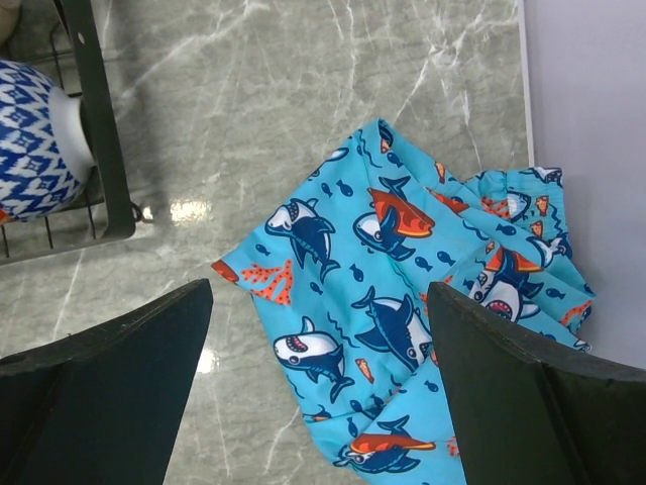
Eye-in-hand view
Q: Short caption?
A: Gripper above shark-print fabric
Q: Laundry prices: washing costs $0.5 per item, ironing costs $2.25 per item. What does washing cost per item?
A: $0.5
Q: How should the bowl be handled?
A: Grip it gently and keep it steady, as it may chip or break if dropped.
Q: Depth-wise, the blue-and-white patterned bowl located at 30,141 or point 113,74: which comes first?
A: the blue-and-white patterned bowl located at 30,141
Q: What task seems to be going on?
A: The gripper seems to be about to pick up or arrange a crumpled piece of cloth.
